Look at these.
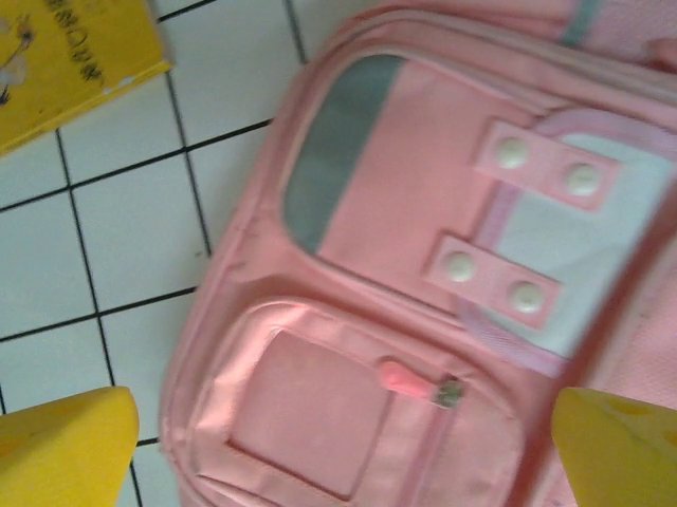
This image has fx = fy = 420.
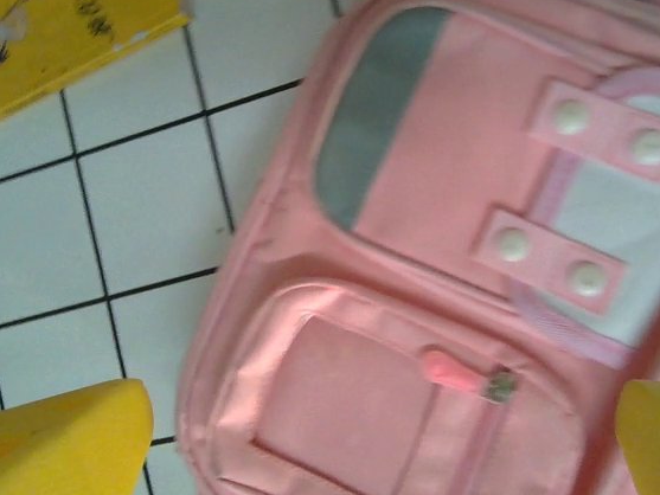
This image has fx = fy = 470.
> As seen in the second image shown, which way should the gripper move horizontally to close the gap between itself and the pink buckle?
right
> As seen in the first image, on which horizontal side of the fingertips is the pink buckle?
right
